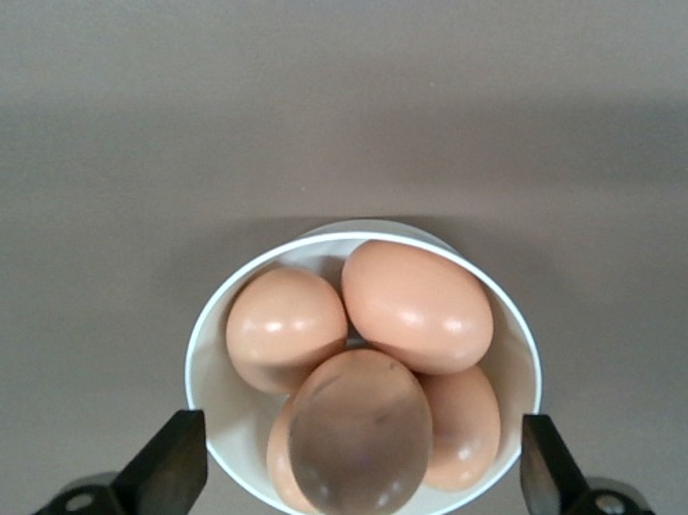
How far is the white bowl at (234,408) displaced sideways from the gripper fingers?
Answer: 0.05 metres to the left.
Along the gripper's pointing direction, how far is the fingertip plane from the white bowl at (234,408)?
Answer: 0.03 metres.
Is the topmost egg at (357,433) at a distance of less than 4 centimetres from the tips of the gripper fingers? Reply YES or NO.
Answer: YES.
